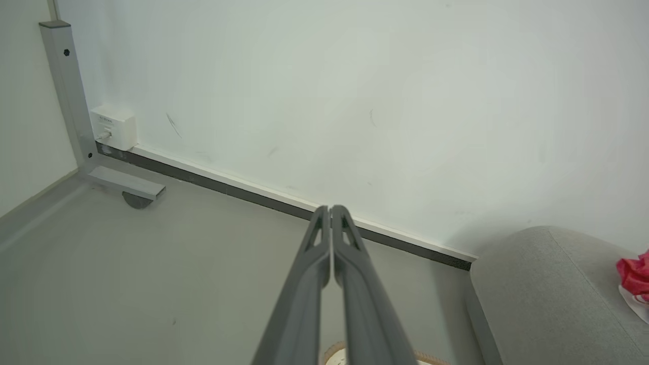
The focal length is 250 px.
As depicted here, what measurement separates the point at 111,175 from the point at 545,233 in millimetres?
1033

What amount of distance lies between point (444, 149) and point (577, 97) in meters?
0.293

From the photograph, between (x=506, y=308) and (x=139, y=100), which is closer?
(x=506, y=308)

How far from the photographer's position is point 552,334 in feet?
1.394

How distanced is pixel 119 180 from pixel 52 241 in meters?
0.180

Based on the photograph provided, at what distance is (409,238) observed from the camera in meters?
0.793

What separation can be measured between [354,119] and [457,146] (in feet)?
0.877

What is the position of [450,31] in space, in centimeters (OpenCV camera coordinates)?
(24.9, -32.1, 46.7)

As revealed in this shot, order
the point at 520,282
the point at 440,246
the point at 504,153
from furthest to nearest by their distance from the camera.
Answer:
the point at 440,246, the point at 504,153, the point at 520,282

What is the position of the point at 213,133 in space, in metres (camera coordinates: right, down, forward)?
(-0.294, -0.164, 0.649)

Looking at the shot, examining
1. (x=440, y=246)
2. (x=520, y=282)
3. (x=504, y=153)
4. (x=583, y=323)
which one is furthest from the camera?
(x=440, y=246)

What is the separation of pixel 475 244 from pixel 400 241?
0.246 meters

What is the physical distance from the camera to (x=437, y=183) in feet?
2.210

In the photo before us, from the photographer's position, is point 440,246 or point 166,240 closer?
point 166,240

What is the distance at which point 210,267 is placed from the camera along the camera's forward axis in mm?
574

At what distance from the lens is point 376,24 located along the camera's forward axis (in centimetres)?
47.4

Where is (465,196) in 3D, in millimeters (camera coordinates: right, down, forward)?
(402, 7, 690)

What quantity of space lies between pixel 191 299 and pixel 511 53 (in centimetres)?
83.1

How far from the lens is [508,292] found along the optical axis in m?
0.541

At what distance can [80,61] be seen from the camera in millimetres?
566

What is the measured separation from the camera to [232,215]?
2.341 ft

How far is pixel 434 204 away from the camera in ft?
2.351
